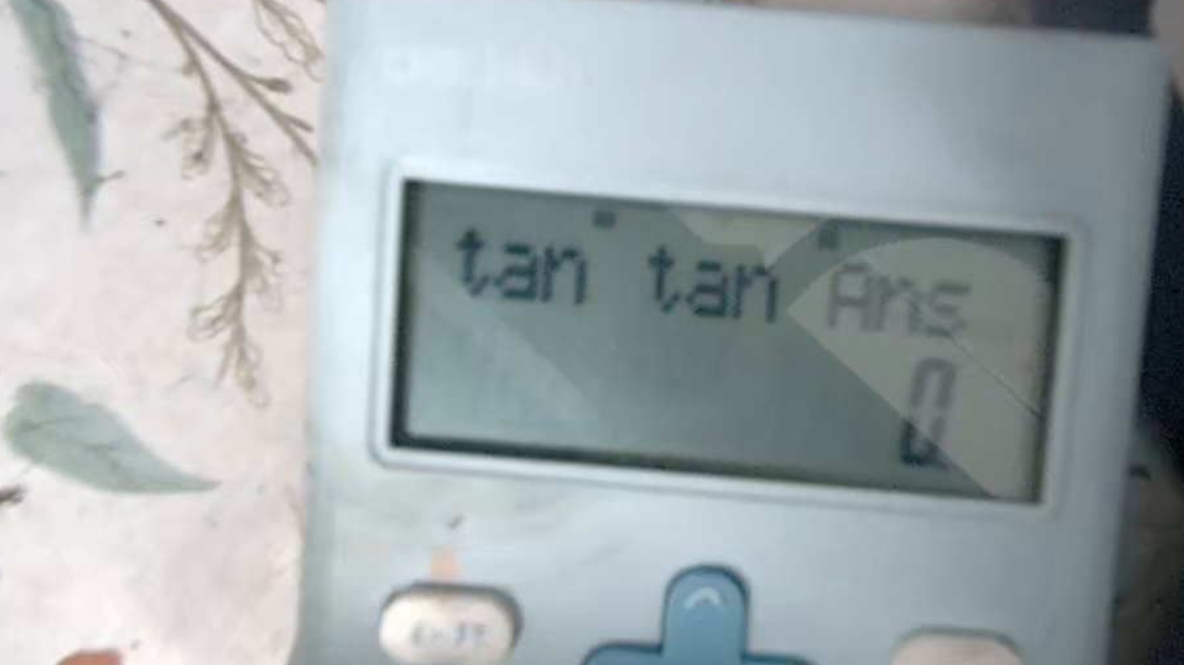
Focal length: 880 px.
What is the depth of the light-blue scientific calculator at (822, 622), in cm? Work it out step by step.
Actual span ≈ 7.2 cm
Opposite edges: (303, 582), (1106, 644)
Span in pixels = √((1106 − 303)² + (644 − 582)²) = 805 px
Distance = focal length × actual span / span in pixels = 880 × 7.2 / 805 = 7.9 cm
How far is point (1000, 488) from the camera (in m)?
0.078
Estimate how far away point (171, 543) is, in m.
0.132
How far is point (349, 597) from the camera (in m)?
0.078
